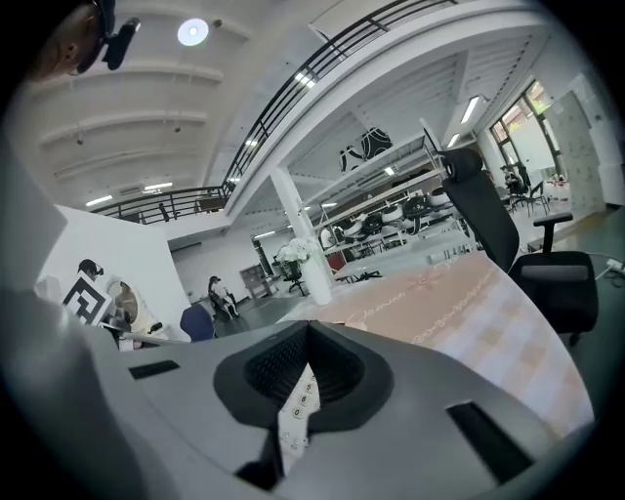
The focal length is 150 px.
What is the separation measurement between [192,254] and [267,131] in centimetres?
401.9

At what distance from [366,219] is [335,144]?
1.870m

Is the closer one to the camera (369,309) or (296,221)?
(369,309)

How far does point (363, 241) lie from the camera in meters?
1.840

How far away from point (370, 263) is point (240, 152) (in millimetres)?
3783

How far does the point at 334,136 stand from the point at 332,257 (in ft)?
7.414

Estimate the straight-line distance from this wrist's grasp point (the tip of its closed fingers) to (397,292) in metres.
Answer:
0.372

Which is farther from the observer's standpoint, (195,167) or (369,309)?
(195,167)

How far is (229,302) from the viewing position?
3.247m

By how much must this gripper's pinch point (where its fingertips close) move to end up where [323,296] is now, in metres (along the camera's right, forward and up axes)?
(0.053, 0.411, -0.118)

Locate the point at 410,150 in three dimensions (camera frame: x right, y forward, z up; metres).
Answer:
(1.261, 1.451, 1.244)

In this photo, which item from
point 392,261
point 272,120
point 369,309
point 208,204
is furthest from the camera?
point 208,204

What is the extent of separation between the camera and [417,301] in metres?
0.292

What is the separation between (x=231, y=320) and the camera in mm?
3226

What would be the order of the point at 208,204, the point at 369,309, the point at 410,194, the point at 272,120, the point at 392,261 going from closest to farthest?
the point at 369,309
the point at 392,261
the point at 272,120
the point at 208,204
the point at 410,194

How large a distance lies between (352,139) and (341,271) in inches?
104.51

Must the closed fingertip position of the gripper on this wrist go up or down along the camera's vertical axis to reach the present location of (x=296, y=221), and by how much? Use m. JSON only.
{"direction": "up", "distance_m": 0.495}

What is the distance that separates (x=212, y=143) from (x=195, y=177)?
9.214 feet

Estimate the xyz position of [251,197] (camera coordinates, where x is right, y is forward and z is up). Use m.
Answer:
(-1.288, 2.979, 1.115)

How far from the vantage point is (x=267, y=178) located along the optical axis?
8.118 feet

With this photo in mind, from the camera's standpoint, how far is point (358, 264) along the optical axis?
7.903 ft

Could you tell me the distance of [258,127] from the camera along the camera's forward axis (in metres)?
2.596

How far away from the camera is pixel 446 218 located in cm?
165.7

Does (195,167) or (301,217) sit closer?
(301,217)

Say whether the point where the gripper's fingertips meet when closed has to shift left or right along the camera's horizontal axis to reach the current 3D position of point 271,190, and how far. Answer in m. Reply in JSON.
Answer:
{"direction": "left", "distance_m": 0.942}

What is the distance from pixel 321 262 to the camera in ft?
7.537

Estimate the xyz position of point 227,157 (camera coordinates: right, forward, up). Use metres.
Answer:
(-3.754, 5.469, 4.100)
